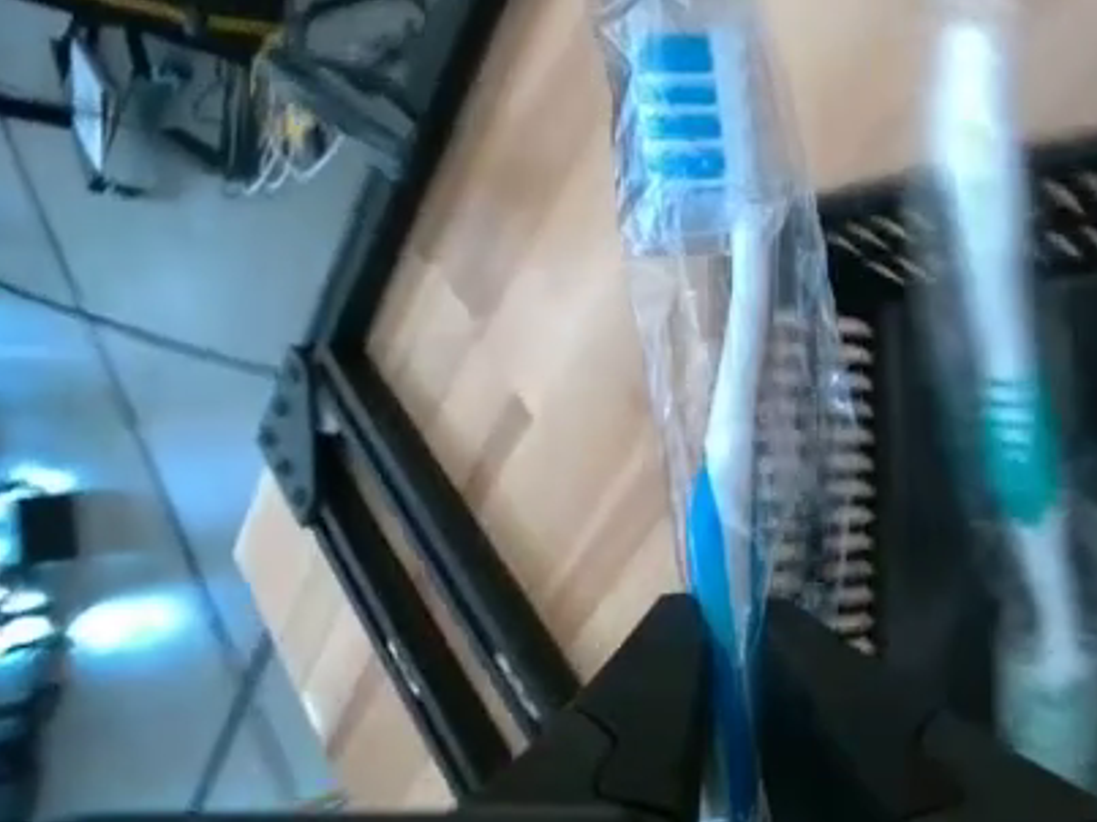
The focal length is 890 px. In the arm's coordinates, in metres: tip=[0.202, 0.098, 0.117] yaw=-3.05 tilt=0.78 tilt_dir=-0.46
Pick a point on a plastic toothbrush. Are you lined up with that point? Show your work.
Plastic toothbrush: at (719, 428)
Where the gripper would land if lowered straight down: (1004, 593)
Error right in the picture ≈ -0.002 m
Error up in the picture ≈ 0.027 m
Picture right, in the arm's axes = (cos(yaw), sin(yaw)) = (cos(-3.05), sin(-3.05)) = (-0.996, -0.091)
Picture up, in the arm's axes = (-sin(yaw), cos(yaw)) = (0.091, -0.996)
Move = error right × picture right + error up × picture up = -0.002 × (-0.996, -0.091) + 0.027 × (0.091, -0.996) = (0.004, -0.027) m
Target = tip + move = (0.202, 0.098) + (0.004, -0.027) = (0.206, 0.071) m
Distance to move = √(0.004² + (-0.027)²) = 0.027 m
Lined up (within 0.02 m)? 0.027 ≥ 0.02, so no
